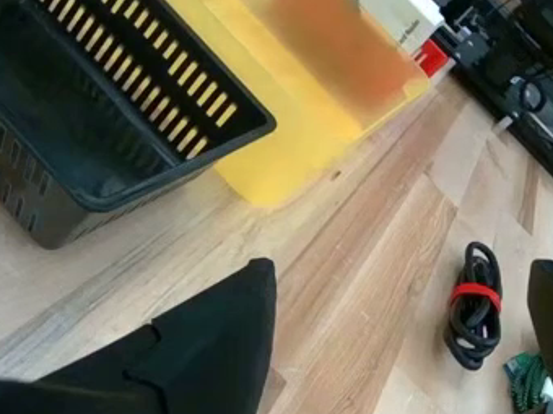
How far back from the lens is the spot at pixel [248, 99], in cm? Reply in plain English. As far as I can tell, the spot at pixel [248, 99] is 24.9 cm from the camera.
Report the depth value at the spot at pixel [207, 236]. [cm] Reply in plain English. From where the picture was taken, the spot at pixel [207, 236] is about 26.4 cm away.
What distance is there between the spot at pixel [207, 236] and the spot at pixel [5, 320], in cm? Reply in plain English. The 3D distance between the spot at pixel [207, 236] and the spot at pixel [5, 320] comes to 9.5 cm.
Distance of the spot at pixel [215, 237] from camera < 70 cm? yes
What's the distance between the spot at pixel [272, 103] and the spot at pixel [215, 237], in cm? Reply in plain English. The segment joining the spot at pixel [272, 103] and the spot at pixel [215, 237] has a length of 7.1 cm.
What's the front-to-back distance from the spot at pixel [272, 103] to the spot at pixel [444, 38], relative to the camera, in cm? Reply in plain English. The distance from the camera to the spot at pixel [444, 38] exceeds that to the spot at pixel [272, 103] by 44.4 cm.
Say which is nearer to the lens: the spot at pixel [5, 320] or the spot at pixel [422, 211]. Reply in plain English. Between the spot at pixel [5, 320] and the spot at pixel [422, 211], the one more in the foreground is the spot at pixel [5, 320].
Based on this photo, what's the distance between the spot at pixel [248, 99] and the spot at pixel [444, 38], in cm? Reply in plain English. A string stretched from the spot at pixel [248, 99] to the spot at pixel [444, 38] would measure 54.0 cm.
